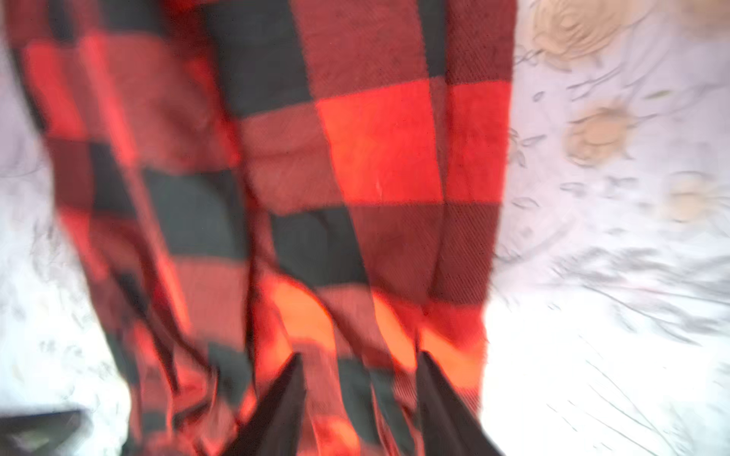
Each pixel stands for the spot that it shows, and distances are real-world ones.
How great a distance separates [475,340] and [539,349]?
40 millimetres

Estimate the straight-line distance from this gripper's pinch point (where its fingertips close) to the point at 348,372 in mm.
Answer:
28

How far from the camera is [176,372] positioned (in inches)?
5.54

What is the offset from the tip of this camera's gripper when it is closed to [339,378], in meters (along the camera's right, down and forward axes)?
(-0.009, 0.018, 0.025)

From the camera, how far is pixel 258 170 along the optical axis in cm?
10.6

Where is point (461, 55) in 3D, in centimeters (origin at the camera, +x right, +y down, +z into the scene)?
(3.6, -5.6, 9.1)

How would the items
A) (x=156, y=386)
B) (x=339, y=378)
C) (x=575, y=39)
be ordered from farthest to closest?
(x=156, y=386) > (x=339, y=378) > (x=575, y=39)

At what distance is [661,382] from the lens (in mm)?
107

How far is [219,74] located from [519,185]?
12.4 cm

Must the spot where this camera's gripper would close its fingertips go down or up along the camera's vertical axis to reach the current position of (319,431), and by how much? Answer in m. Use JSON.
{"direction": "down", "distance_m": 0.048}

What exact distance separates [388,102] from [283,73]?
1.53 inches

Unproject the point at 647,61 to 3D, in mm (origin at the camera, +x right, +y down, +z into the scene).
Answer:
(96, -51, 86)

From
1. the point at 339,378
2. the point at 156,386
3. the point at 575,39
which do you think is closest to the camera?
the point at 575,39

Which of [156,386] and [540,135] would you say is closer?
[540,135]

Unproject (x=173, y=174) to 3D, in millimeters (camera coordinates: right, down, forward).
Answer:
(-67, -16, 91)

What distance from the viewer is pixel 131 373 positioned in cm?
16.2

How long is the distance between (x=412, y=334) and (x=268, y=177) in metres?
0.09

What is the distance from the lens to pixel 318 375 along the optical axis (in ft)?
0.40

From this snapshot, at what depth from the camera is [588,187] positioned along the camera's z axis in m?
0.10

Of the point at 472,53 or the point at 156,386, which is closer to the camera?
the point at 472,53

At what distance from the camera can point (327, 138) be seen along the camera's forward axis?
98 millimetres

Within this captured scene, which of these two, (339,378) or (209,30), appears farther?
(339,378)

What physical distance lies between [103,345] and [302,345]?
7.91 inches

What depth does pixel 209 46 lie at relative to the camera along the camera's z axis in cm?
9.4

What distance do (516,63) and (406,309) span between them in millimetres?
99

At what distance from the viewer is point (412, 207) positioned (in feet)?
0.33

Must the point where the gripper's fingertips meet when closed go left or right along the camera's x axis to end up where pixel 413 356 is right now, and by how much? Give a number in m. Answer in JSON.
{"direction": "right", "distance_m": 0.024}
